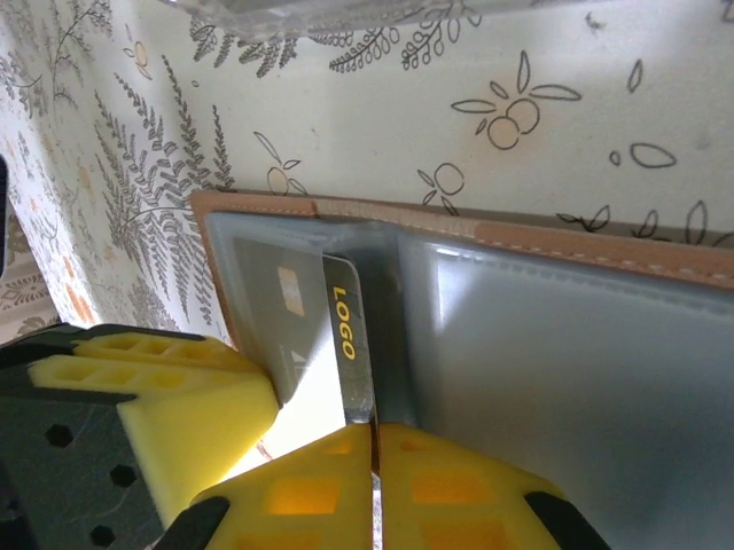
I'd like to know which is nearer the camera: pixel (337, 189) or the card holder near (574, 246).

the card holder near (574, 246)

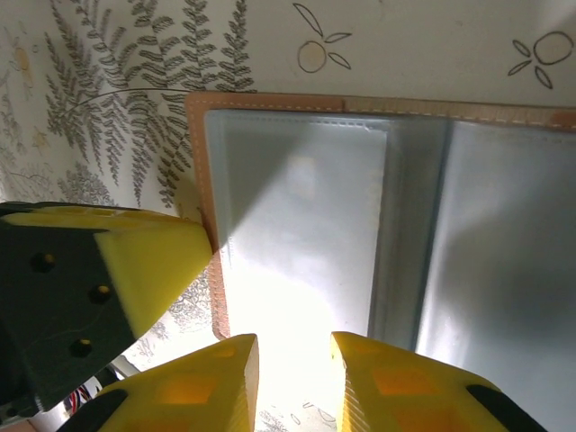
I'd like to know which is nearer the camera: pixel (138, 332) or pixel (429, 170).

pixel (429, 170)

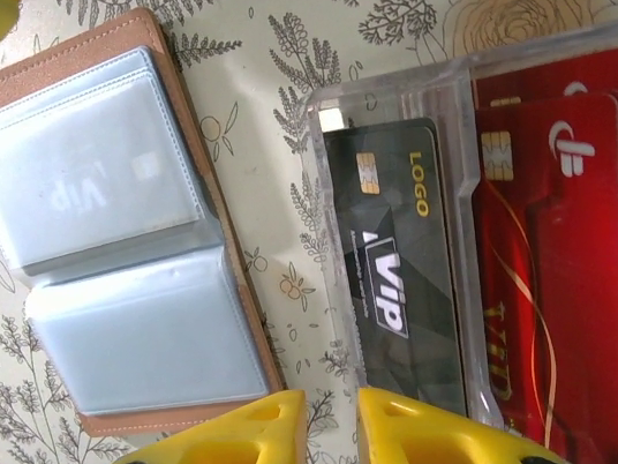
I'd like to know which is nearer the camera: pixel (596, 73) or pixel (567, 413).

pixel (596, 73)

